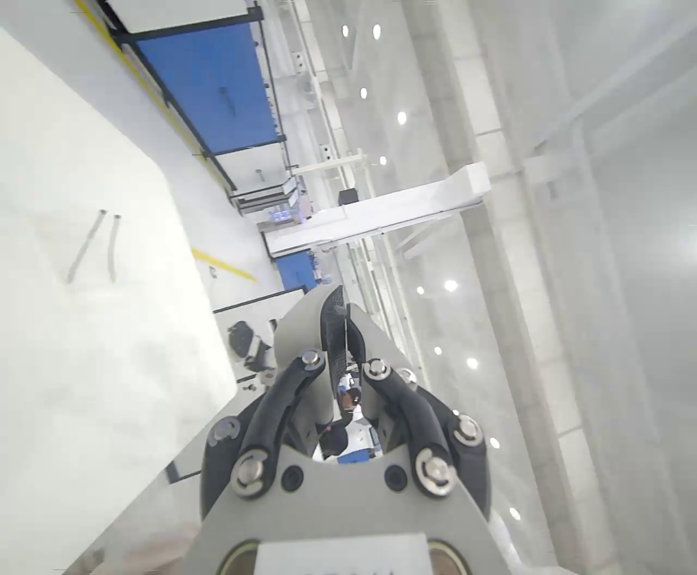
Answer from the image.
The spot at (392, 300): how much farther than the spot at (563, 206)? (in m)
2.25 m
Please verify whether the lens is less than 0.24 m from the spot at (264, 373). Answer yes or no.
no
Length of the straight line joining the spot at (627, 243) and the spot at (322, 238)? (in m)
3.31 m
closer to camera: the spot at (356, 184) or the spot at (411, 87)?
the spot at (411, 87)
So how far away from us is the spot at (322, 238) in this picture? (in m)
3.59 m
